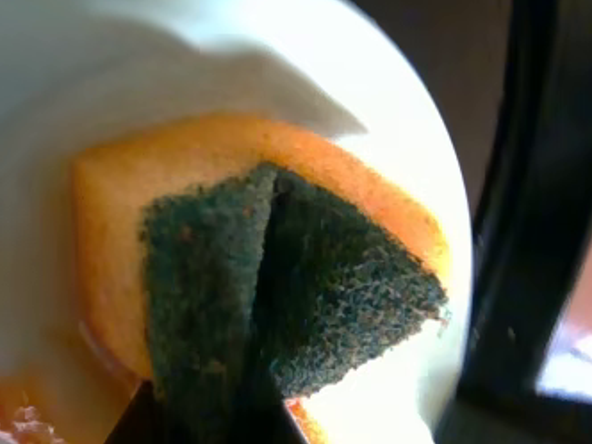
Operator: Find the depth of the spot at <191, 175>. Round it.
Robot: about 0.08m
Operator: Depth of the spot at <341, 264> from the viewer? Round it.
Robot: about 0.09m
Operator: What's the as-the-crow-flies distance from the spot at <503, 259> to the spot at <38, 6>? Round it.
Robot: about 0.16m
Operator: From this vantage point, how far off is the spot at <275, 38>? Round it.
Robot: about 0.10m
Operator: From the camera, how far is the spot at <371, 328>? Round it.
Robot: about 0.10m
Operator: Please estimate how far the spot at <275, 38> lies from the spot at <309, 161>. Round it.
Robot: about 0.02m
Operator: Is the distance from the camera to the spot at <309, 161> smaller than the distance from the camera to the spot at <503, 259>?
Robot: yes
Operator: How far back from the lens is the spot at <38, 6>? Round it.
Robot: about 0.07m
